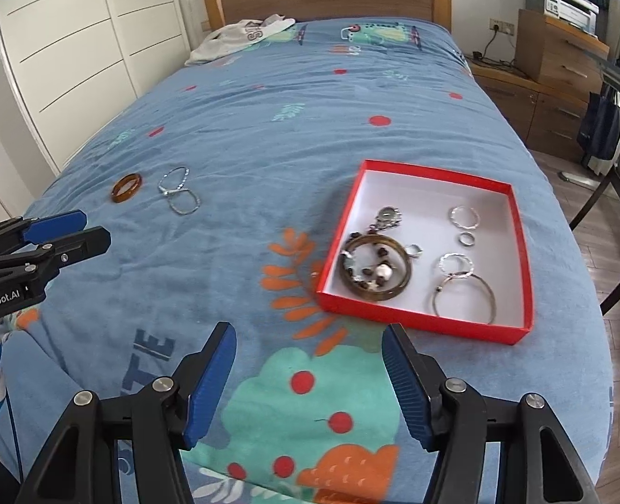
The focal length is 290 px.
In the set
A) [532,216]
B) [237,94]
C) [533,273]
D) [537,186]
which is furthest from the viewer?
[237,94]

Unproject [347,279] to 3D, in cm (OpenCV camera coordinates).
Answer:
(3.7, 2.8, 29.0)

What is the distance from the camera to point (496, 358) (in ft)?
0.690

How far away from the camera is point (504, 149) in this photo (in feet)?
1.409

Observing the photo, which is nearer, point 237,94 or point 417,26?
point 237,94

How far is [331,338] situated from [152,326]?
202 mm

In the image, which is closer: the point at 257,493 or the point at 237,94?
the point at 257,493

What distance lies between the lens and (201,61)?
3.979 ft

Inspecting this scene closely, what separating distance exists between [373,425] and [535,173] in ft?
1.621

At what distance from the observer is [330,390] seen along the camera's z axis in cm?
22.4

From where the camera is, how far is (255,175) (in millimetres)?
426

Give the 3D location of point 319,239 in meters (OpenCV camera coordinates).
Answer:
(0.011, -0.014, 0.332)

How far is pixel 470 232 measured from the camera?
311 millimetres

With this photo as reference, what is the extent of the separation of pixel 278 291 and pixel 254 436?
0.148 metres

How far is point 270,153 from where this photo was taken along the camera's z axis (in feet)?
1.534

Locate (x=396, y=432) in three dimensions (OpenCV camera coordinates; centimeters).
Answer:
(6.9, 14.3, 19.0)

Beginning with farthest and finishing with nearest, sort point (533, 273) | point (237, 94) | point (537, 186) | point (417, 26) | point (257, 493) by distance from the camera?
point (417, 26) > point (237, 94) > point (537, 186) > point (533, 273) > point (257, 493)

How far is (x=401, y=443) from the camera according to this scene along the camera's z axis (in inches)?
7.22

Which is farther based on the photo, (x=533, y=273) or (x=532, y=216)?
(x=532, y=216)

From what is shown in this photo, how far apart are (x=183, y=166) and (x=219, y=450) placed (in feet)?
1.514

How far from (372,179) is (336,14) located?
160.0 centimetres

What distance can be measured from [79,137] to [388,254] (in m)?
1.557

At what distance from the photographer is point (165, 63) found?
1487mm
